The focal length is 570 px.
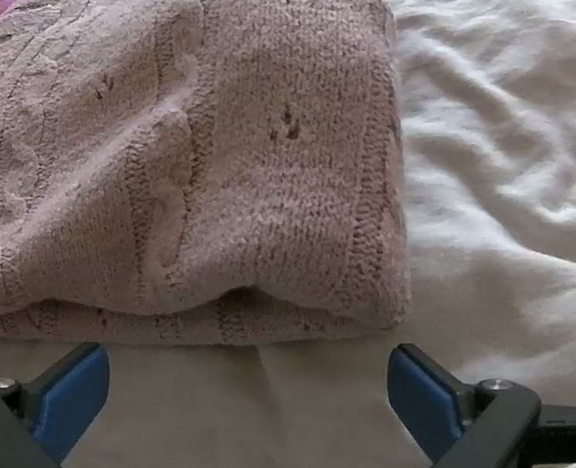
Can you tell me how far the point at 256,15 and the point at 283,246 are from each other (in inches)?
2.95

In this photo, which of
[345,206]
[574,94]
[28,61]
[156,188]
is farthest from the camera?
[28,61]

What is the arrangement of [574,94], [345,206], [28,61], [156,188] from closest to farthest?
1. [345,206]
2. [156,188]
3. [574,94]
4. [28,61]

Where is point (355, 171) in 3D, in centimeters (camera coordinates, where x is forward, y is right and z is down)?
(15.3, 1.8, -1.7)

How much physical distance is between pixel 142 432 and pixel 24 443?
118 millimetres

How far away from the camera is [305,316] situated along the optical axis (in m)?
0.171

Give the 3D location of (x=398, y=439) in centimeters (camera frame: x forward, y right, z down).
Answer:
(15.9, 3.3, 6.0)

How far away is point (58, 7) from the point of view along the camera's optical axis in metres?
0.277

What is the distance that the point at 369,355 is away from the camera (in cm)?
17.2

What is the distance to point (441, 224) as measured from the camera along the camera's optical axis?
0.596 feet

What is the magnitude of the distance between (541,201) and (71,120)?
0.577 ft

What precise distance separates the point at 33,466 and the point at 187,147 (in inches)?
4.63

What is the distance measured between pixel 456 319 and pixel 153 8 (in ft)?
0.524

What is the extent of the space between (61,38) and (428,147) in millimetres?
178

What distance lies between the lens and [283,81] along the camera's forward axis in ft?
0.521

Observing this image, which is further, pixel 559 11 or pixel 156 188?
pixel 559 11

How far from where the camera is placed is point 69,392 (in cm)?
10.5

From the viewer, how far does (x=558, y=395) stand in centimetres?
14.5

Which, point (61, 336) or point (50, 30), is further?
point (50, 30)

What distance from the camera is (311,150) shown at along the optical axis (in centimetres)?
15.3

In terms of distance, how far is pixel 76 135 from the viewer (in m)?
0.207

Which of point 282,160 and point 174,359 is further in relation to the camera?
point 174,359

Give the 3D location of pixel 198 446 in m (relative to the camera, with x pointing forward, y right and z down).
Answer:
(0.175, -0.028, 0.069)
